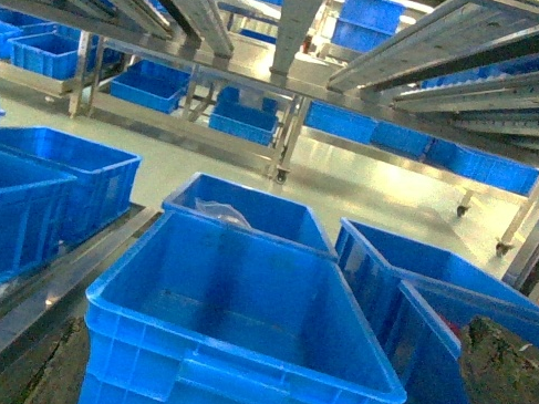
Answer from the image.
Question: Teleop check — nudging the hand 0.26 m forward, would it still be short of the empty blue crate? Write 1 for yes and 0 for no.
Answer: 0

Question: Looking at this wrist-camera photo, should the end effector go up or down to be pointed right at the empty blue crate?
Answer: down

